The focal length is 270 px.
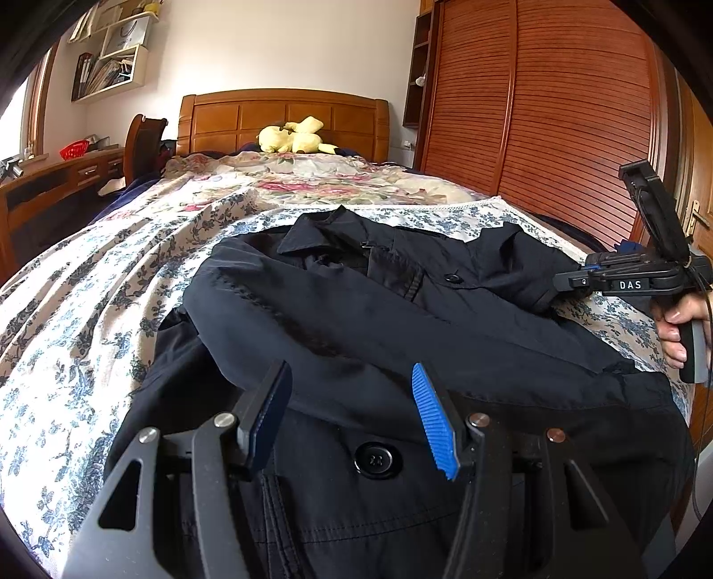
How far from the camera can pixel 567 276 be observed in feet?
0.712

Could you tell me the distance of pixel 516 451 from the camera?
61 millimetres

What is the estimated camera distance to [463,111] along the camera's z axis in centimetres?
113.6

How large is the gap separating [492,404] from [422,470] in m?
0.076

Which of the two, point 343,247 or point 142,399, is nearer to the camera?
point 142,399

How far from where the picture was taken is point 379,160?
1.778 meters

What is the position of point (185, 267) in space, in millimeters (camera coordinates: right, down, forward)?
(-238, -41, 330)

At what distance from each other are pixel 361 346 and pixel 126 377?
0.194 meters

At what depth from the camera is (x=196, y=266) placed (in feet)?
1.095

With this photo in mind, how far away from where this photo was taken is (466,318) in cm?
27.8

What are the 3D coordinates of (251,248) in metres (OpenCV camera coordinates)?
(-0.119, -0.055, 0.297)

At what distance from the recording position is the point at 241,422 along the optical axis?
0.071 metres

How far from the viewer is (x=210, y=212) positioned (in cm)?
46.6

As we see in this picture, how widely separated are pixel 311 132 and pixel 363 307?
1.588 m

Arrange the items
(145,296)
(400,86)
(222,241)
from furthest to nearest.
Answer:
(400,86) → (222,241) → (145,296)

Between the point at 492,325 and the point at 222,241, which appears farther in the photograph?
the point at 222,241

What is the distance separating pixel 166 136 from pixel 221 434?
206.8cm
